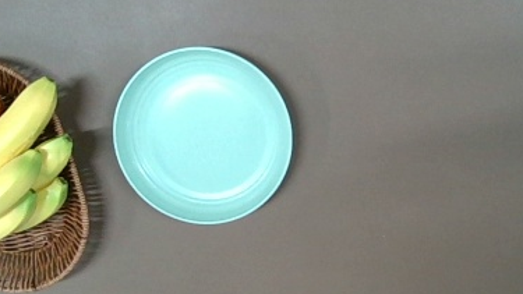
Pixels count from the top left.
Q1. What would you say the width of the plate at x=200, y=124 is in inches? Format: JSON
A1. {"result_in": 7.8}

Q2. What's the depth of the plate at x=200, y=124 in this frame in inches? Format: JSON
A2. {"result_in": 24.1}

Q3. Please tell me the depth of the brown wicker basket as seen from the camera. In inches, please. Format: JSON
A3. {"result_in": 25.8}

